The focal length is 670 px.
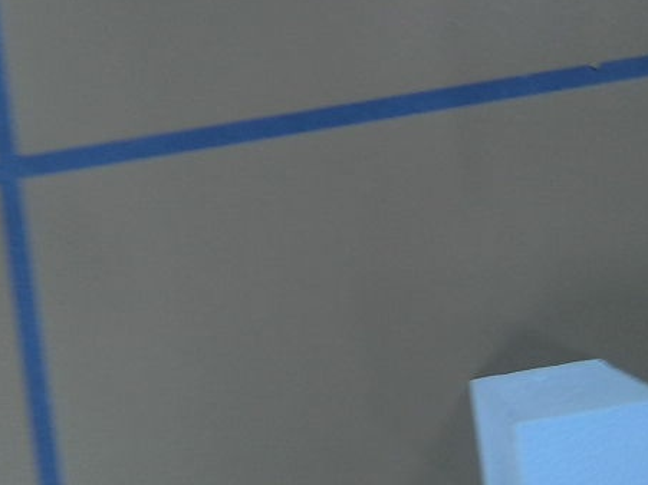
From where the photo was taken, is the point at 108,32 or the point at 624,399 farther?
the point at 108,32

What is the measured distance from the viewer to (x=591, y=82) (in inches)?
12.07

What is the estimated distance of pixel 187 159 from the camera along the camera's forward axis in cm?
30.2

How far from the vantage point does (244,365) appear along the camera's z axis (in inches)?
12.09

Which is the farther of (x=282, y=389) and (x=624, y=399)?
(x=282, y=389)

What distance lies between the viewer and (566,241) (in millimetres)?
310

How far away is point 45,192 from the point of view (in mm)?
300

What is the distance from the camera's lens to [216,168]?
30.2 centimetres

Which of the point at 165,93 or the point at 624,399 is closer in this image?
the point at 624,399

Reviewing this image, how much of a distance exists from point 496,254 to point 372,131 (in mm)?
81

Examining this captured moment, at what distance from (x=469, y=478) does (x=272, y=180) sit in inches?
6.51

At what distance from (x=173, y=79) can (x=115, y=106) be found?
0.03 meters

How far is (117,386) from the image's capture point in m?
0.30

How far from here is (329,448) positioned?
31.0cm

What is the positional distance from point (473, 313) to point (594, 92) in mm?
118

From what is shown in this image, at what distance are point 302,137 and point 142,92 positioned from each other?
2.94 inches

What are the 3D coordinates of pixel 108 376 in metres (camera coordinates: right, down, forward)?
(-0.097, 0.060, 0.305)

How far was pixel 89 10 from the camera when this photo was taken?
0.30m

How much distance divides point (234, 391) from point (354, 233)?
9.0 cm

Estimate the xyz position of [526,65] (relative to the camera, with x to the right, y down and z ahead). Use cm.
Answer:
(9.4, -8.2, 30.5)

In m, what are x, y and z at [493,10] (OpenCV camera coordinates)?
(0.079, -0.108, 0.304)
